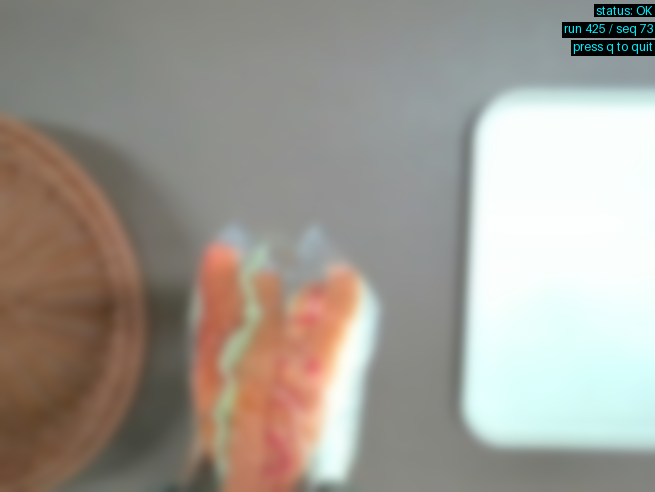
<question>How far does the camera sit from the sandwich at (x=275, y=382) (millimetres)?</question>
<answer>128 mm</answer>
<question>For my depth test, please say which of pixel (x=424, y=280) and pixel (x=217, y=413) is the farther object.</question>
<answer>pixel (x=424, y=280)</answer>
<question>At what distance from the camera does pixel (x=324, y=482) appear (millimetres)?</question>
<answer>121 mm</answer>
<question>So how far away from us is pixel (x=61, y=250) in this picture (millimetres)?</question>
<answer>428 mm</answer>
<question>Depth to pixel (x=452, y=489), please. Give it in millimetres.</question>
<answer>457 mm</answer>
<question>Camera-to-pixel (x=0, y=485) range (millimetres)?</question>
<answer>410 mm</answer>
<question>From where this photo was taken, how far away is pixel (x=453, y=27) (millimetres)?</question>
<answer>428 mm</answer>
